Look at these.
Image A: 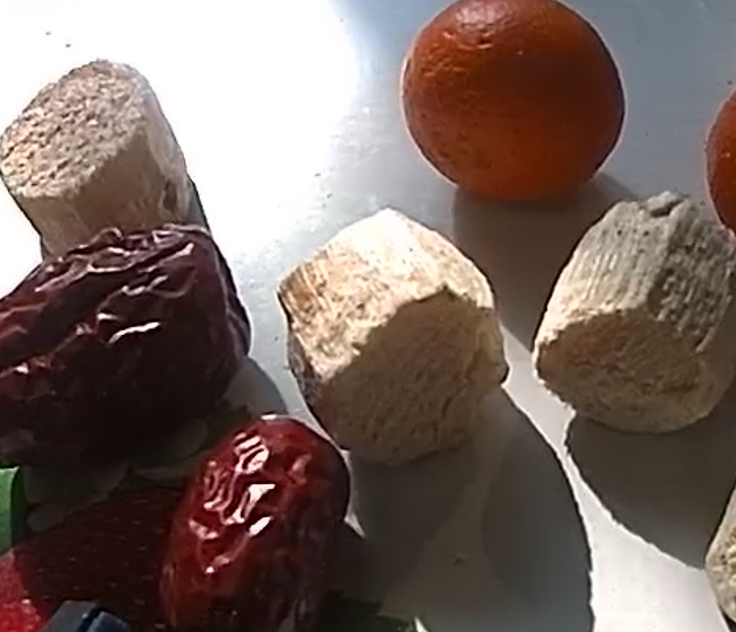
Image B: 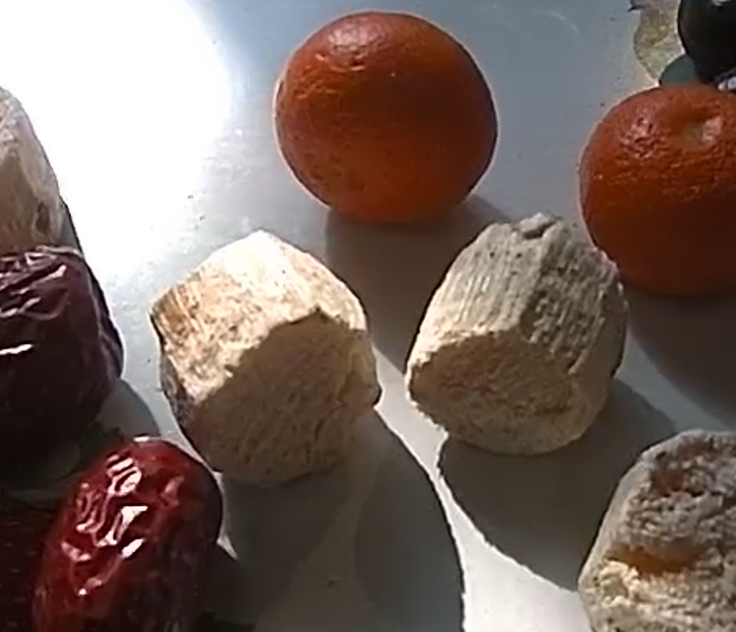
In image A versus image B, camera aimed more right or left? left
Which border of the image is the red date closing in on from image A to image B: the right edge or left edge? left edge
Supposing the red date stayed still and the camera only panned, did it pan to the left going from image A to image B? no
